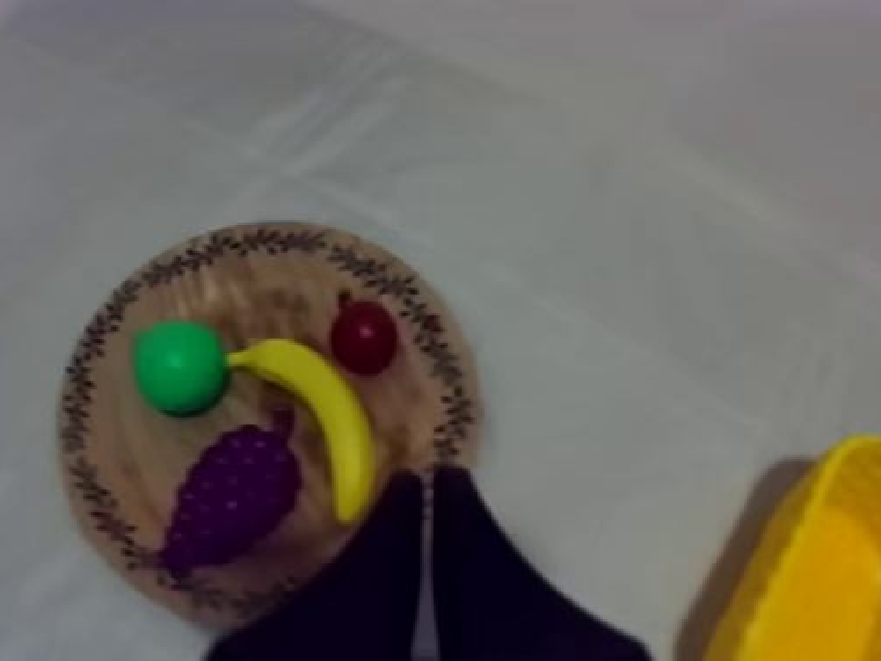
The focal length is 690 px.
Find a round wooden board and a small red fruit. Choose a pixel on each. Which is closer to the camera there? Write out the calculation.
Round wooden board: pixel (252, 278), depth ~ 50.4 cm
Small red fruit: pixel (363, 338), depth ~ 45.1 cm
Comparison: 45.1 < 50.4
Closer to the camera: small red fruit
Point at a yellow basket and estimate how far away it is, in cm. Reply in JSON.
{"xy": [867, 588], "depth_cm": 42.4}
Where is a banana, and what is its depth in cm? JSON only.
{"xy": [283, 363], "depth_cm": 44.5}
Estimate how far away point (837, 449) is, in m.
0.369
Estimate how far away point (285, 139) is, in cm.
58.0
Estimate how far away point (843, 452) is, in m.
0.368
